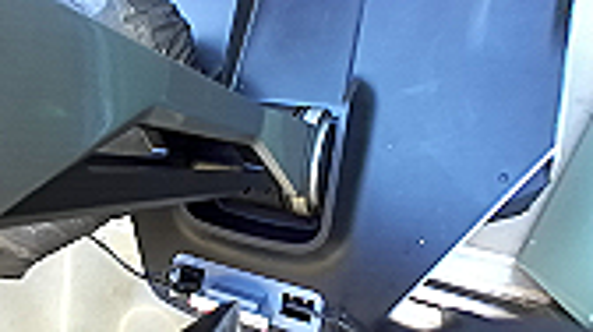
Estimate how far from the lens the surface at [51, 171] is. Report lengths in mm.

about 105 mm

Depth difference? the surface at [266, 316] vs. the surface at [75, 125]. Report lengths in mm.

about 285 mm

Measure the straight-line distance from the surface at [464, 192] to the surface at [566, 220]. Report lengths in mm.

about 305 mm

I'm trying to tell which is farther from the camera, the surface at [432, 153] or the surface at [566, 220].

the surface at [566, 220]

